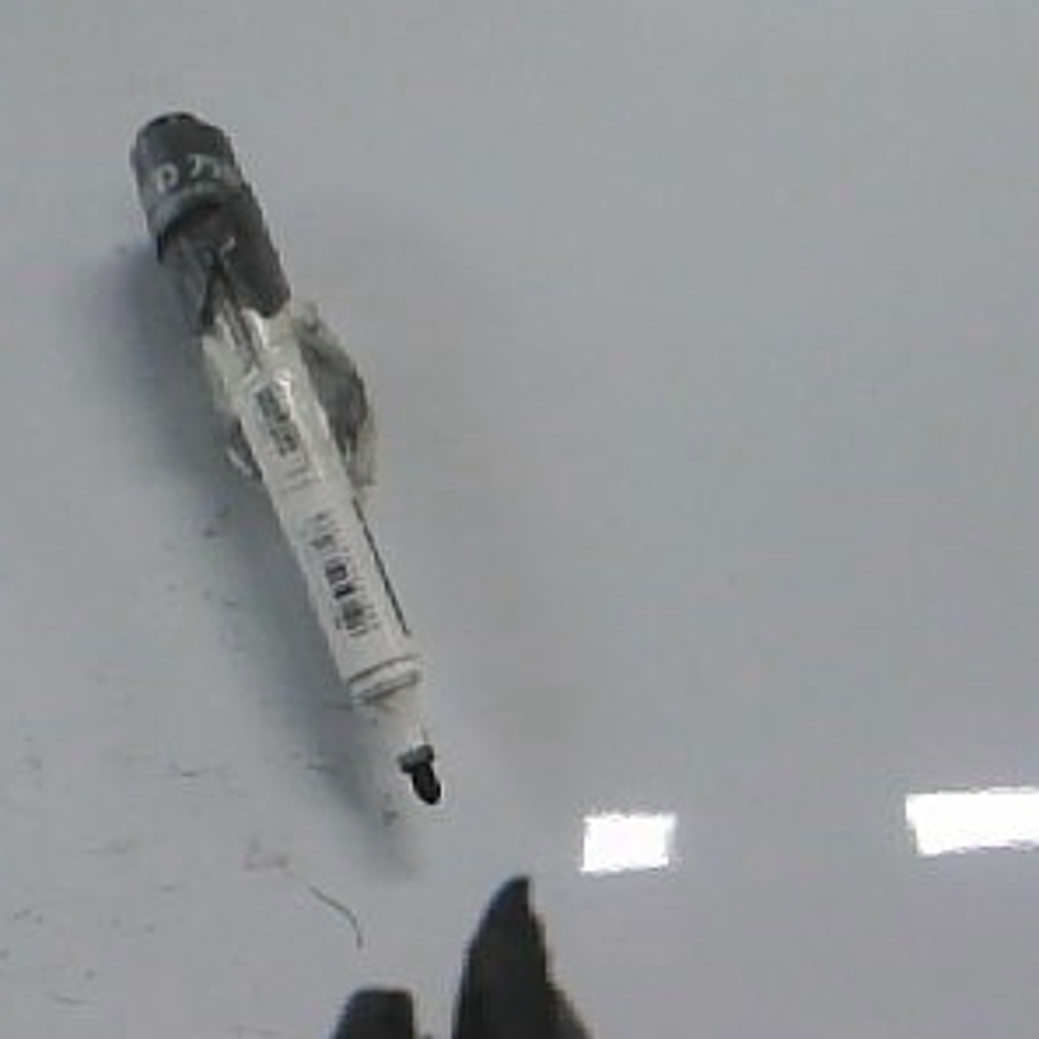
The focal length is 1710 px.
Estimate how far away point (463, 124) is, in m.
0.355
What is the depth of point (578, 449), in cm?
34.3
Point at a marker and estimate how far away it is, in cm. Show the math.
Position in the image: (288, 386)
Opposite edges: (182, 113), (439, 798)
Size in pixels = sqrt((439 - 182)^2 + (798 - 113)^2) = 732 px
Physical size: about 13.9 cm
Distance = focal length * physical size / size in pixels = 1710 * 13.9 / 732 = 32.5 cm
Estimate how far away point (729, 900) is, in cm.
32.9
